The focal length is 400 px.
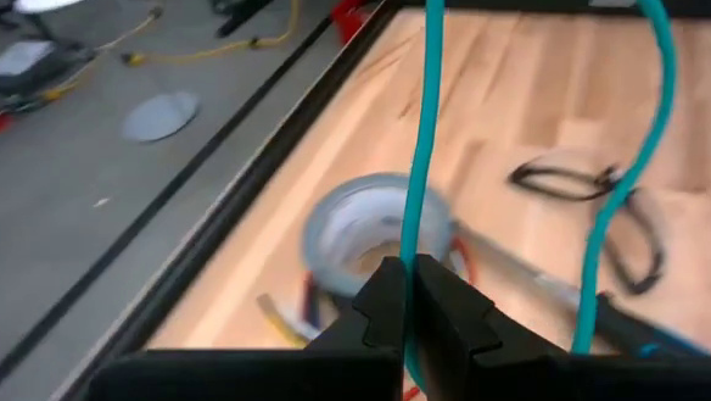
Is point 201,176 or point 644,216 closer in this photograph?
point 644,216

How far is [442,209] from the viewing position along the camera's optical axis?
0.28m

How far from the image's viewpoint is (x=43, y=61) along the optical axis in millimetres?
2545

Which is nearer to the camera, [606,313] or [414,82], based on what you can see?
[606,313]

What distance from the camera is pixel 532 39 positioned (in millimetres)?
530

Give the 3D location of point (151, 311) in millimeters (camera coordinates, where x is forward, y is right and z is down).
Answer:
(343, -177, 97)

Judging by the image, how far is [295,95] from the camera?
2038 mm

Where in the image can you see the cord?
(425, 133)

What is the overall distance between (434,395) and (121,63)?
3182mm

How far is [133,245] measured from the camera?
5.121ft

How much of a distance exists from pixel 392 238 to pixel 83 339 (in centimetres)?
143.2

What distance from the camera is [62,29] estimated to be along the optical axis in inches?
125.86

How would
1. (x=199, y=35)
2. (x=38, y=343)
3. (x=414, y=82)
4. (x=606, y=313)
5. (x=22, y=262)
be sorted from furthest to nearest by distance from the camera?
(x=199, y=35) > (x=22, y=262) > (x=38, y=343) > (x=414, y=82) > (x=606, y=313)

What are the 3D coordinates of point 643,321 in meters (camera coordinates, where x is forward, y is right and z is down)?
(0.245, 0.186, 0.078)

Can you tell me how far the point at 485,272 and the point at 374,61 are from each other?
0.36 m

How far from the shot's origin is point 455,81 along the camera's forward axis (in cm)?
49.9

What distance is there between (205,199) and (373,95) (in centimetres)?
132.5

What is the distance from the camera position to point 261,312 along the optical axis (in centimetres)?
33.6
